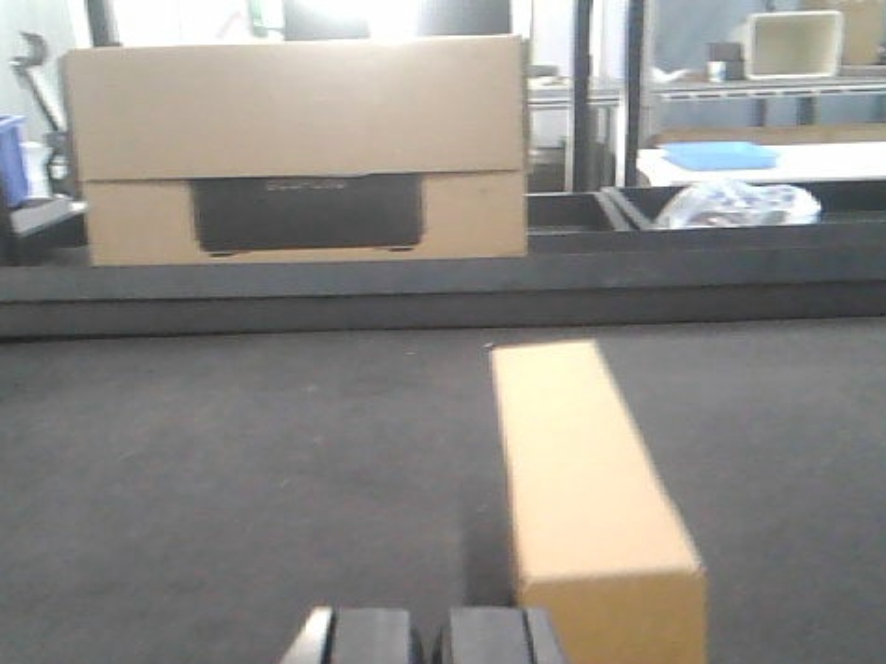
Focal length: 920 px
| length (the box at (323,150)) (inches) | 18 |
